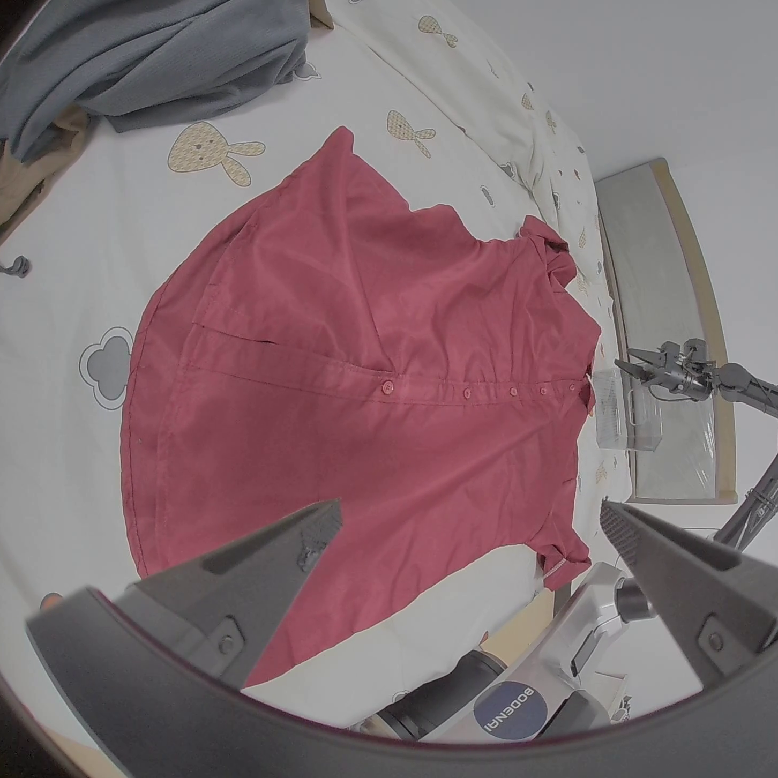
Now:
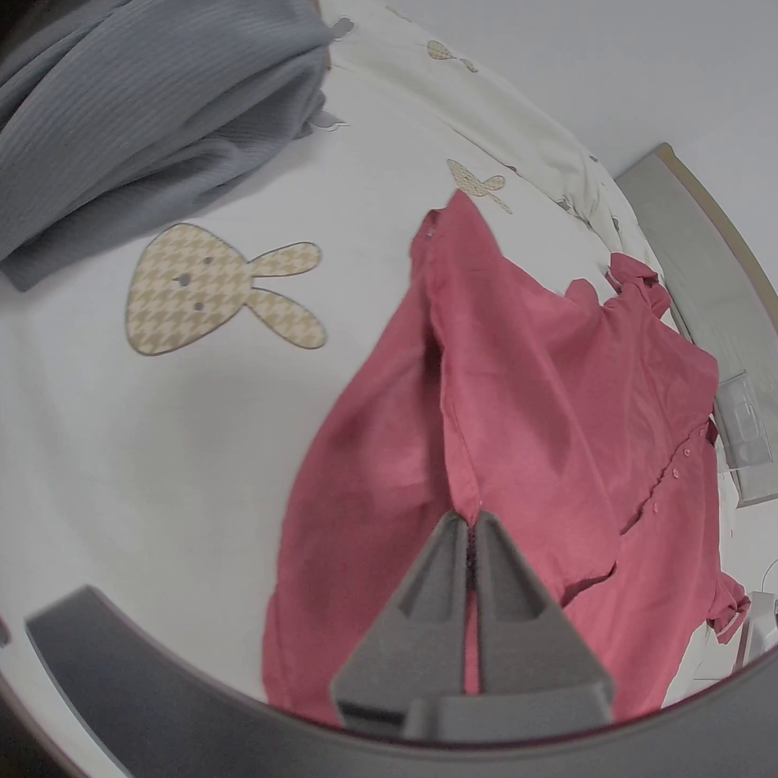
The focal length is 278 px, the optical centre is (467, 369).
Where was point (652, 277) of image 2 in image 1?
[559, 245]
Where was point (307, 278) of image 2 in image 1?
[253, 158]
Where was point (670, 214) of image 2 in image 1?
[641, 221]
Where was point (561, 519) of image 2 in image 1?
[321, 289]
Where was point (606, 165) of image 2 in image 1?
[593, 160]
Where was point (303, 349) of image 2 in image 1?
[237, 185]
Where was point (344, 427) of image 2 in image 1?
[240, 214]
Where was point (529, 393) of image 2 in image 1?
[327, 221]
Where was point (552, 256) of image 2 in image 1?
[452, 195]
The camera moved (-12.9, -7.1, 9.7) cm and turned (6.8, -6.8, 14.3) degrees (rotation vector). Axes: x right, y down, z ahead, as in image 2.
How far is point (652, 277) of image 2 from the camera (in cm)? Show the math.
Same point in image 1: (559, 245)
Lens distortion: too large to triangulate
Depth: about 39.7 cm
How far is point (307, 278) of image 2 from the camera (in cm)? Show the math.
Same point in image 1: (253, 158)
Lens distortion: too large to triangulate
Depth: about 10.4 cm
